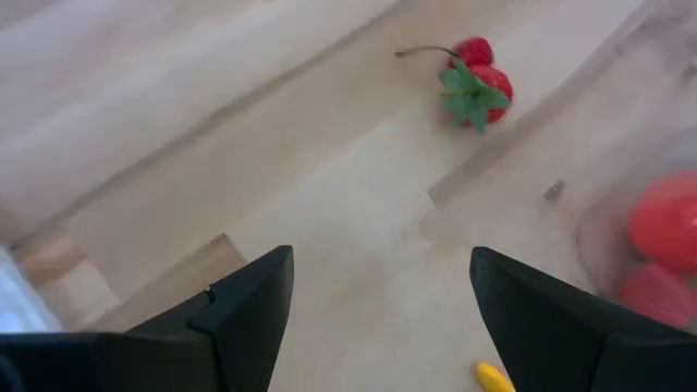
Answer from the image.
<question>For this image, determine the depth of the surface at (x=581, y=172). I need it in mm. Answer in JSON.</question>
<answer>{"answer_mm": 213}</answer>
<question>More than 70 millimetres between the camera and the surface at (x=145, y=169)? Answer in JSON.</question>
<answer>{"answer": true}</answer>
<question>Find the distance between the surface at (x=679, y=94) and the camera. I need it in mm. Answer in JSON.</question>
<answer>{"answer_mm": 238}</answer>
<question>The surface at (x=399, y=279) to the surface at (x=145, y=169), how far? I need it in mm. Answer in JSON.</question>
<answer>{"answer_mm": 134}</answer>
